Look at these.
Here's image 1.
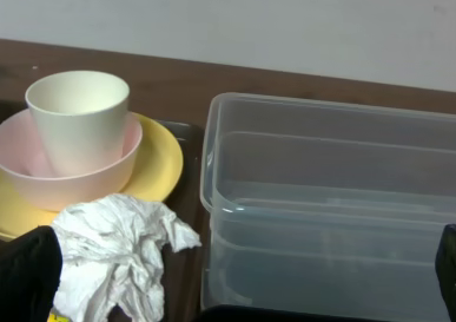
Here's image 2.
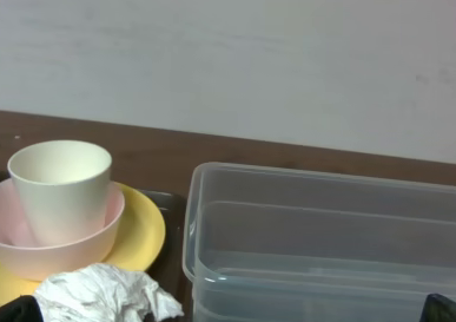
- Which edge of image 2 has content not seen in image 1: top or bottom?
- Top
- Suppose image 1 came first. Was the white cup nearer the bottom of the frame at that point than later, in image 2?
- No
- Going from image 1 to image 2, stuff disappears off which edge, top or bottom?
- Bottom
